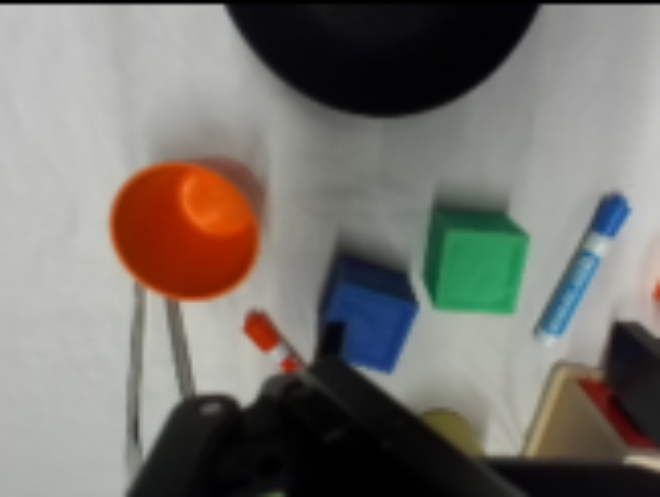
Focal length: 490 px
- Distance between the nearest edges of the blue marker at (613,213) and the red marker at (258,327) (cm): 18
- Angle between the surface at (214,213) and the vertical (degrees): 88
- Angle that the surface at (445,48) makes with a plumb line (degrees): 33
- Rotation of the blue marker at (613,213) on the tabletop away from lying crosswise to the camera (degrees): 71
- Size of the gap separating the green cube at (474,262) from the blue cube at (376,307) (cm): 1
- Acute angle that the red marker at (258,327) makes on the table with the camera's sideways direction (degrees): 53
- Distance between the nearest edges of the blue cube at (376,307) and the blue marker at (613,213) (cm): 11
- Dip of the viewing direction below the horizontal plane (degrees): 72
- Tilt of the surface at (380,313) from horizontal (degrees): 2
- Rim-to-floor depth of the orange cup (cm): 8
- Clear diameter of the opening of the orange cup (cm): 7
